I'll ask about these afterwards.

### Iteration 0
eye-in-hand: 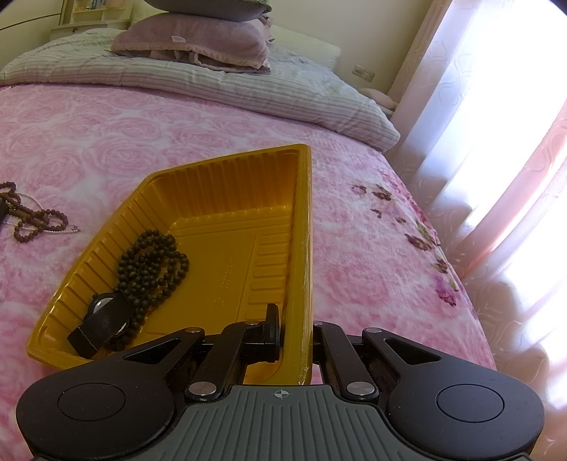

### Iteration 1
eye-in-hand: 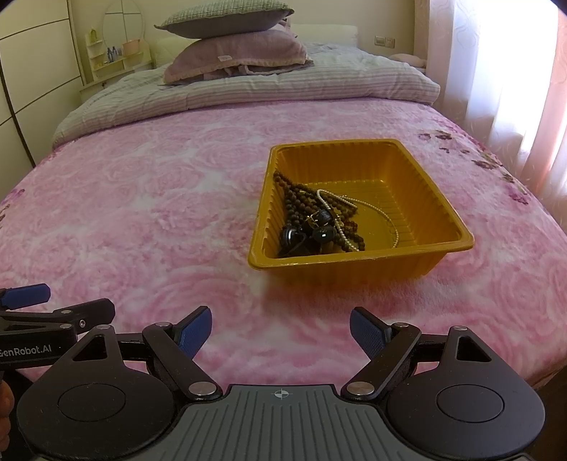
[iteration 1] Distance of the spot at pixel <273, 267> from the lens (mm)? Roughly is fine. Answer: The depth of the spot at pixel <273, 267> is 218 millimeters.
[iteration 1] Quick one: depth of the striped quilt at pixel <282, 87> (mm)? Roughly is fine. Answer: The range from the camera to the striped quilt at pixel <282, 87> is 742 millimeters.
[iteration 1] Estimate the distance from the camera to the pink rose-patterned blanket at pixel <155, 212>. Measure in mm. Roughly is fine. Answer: The camera is separated from the pink rose-patterned blanket at pixel <155, 212> by 396 millimeters.
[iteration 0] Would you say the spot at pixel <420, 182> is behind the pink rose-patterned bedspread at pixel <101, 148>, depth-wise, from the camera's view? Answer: Yep
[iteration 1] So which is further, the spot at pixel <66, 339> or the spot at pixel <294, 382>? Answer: Of the spot at pixel <66, 339> and the spot at pixel <294, 382>, the one sitting further away is the spot at pixel <294, 382>.
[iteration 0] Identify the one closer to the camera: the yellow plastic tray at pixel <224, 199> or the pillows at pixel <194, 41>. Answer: Of the yellow plastic tray at pixel <224, 199> and the pillows at pixel <194, 41>, nearest the camera position is the yellow plastic tray.
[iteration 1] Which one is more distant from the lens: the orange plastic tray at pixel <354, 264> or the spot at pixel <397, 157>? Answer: Of the orange plastic tray at pixel <354, 264> and the spot at pixel <397, 157>, the more distant from the viewpoint is the spot at pixel <397, 157>.
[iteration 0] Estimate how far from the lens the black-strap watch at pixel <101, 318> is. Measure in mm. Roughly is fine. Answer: The black-strap watch at pixel <101, 318> sits 150 millimeters from the camera.
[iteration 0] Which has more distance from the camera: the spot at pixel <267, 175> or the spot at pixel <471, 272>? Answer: Out of the spot at pixel <471, 272> and the spot at pixel <267, 175>, the one further from the camera is the spot at pixel <471, 272>.
